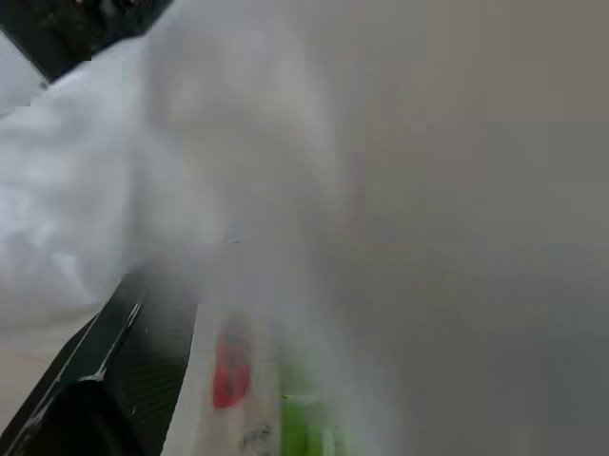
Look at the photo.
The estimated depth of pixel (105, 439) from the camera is 6.2 centimetres.
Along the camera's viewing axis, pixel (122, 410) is 6.3 centimetres out.
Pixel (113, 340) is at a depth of 6.4 centimetres.
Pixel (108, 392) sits 6.1 centimetres from the camera.
